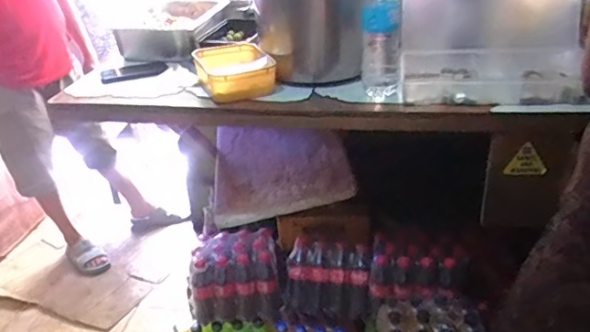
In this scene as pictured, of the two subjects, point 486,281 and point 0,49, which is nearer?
point 486,281

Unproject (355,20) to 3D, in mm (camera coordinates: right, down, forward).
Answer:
(130, -311, 1113)

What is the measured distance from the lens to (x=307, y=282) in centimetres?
138.0

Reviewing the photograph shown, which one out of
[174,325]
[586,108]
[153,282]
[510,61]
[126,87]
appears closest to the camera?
[586,108]

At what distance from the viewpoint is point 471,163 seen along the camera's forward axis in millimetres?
1143

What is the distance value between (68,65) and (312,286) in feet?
3.50

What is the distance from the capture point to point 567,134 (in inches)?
39.72

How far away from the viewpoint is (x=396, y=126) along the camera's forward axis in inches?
43.59

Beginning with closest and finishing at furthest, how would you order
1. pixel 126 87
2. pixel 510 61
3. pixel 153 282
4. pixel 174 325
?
1. pixel 510 61
2. pixel 126 87
3. pixel 174 325
4. pixel 153 282

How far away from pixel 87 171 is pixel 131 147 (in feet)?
0.66

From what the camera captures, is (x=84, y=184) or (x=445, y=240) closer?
(x=445, y=240)

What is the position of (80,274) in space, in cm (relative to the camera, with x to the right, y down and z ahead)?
(-80.1, 40.7, 194.3)

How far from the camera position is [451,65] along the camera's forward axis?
1.16 meters

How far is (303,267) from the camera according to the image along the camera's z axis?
4.646 ft

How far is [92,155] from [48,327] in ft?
2.07

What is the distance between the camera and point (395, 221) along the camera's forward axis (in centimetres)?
142.9

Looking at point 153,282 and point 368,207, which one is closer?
point 368,207

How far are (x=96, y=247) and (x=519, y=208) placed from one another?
5.060 ft

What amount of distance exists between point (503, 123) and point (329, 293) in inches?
24.47

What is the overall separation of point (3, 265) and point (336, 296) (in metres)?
1.39

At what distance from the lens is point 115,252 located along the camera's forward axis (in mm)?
2032

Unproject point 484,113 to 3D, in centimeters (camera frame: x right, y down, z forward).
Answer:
(38.8, -10.6, 106.1)

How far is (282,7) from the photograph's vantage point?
3.720 ft
